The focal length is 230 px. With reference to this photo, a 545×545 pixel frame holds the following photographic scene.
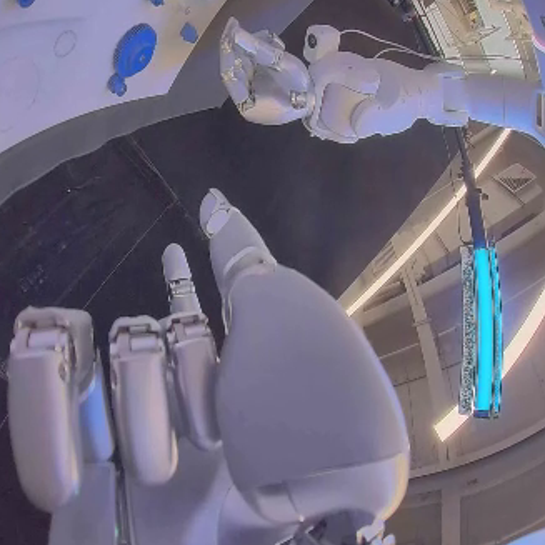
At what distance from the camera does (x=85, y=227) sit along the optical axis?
602mm

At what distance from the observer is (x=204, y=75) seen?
442mm

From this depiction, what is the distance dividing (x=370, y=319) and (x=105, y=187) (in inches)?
118.59

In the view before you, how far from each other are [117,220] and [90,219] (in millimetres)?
107

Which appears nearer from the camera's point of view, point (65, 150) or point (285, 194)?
point (65, 150)

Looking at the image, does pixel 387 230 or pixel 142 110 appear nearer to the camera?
pixel 142 110

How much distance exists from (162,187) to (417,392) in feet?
9.613

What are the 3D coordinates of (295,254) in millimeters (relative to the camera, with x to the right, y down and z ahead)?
(132, -83, 1272)

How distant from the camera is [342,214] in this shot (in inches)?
48.17

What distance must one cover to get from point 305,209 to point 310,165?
0.603ft

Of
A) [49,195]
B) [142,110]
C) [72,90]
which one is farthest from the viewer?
[49,195]

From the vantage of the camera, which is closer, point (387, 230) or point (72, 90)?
point (72, 90)

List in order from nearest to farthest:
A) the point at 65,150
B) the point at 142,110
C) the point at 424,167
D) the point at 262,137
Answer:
the point at 65,150
the point at 142,110
the point at 262,137
the point at 424,167

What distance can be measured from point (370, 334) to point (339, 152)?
2342mm

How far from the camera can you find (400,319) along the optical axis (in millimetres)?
2742

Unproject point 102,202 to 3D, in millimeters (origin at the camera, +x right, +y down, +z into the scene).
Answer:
(-617, -222, 664)

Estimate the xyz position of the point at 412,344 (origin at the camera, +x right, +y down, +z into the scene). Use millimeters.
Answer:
(1780, 679, 2504)

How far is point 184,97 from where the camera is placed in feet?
1.475

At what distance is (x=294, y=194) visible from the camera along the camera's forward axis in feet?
3.698

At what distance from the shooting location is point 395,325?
2751 millimetres

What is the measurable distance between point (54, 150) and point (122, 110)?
0.130 meters

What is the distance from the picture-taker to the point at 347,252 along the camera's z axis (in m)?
1.333

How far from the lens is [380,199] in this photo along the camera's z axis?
1.230 m
